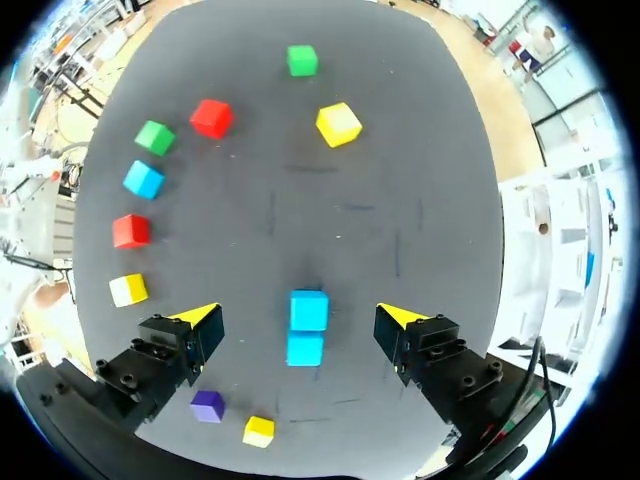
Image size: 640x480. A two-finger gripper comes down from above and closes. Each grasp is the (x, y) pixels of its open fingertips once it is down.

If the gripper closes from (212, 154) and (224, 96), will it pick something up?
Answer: Yes

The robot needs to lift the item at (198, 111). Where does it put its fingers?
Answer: [[202, 146], [229, 103]]

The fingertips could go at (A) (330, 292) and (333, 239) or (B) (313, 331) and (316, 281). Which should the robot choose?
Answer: B

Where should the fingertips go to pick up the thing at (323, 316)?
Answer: [[278, 304], [334, 307]]

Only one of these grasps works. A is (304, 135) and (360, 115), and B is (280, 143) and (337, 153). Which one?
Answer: A

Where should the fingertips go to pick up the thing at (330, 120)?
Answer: [[310, 112], [364, 142]]

